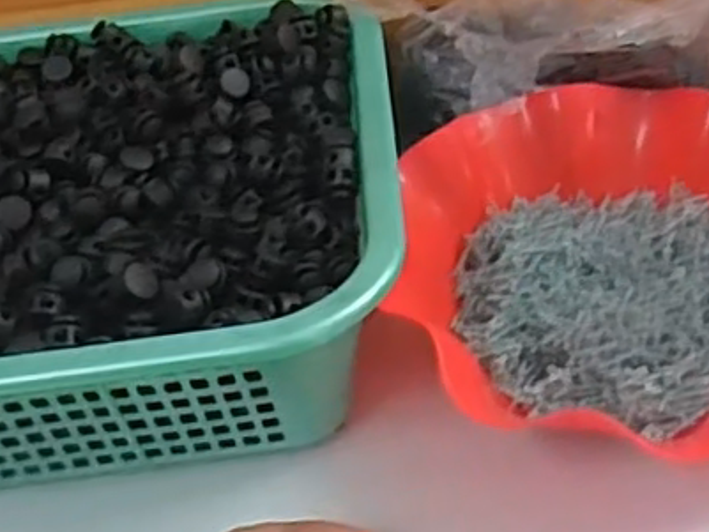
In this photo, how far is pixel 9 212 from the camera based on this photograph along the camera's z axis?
495 mm

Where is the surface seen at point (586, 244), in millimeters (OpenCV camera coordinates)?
(112, -10, 499)

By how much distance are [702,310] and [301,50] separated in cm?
24.5

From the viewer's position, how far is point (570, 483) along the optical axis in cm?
44.1

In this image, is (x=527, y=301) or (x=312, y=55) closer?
(x=527, y=301)

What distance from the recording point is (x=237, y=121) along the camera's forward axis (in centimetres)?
52.4

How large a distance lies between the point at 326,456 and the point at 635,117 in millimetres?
238

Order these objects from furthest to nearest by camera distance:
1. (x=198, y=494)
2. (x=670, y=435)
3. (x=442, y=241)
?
(x=442, y=241)
(x=198, y=494)
(x=670, y=435)

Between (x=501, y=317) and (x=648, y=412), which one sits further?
(x=501, y=317)

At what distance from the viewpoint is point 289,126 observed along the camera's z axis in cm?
51.8

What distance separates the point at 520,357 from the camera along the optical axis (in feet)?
1.51

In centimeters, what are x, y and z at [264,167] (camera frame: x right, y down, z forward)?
(-4.3, -4.7, 50.1)

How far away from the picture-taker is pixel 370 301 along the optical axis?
0.39 meters

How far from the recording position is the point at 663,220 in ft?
1.66

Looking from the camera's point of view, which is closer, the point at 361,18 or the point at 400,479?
the point at 400,479

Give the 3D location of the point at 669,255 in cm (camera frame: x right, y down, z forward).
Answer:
(15.0, -0.5, 49.1)

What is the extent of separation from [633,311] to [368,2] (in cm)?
23.0

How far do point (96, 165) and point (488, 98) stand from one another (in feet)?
0.64

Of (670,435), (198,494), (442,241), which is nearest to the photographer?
(670,435)

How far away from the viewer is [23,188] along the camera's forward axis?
0.50 m

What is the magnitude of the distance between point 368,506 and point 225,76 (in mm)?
240

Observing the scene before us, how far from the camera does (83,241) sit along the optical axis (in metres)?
0.48

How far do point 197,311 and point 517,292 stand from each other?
0.512 feet
